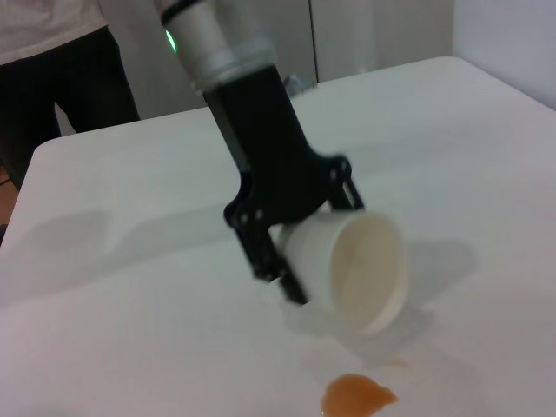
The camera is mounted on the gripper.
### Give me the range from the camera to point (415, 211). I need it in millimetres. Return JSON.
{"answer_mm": 493}

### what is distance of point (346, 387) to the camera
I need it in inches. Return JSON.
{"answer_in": 13.4}

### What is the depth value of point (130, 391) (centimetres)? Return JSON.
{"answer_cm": 35.8}

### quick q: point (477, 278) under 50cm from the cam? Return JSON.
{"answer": true}

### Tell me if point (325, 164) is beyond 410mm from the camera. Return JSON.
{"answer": false}

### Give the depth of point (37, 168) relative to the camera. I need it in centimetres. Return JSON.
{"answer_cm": 65.2}

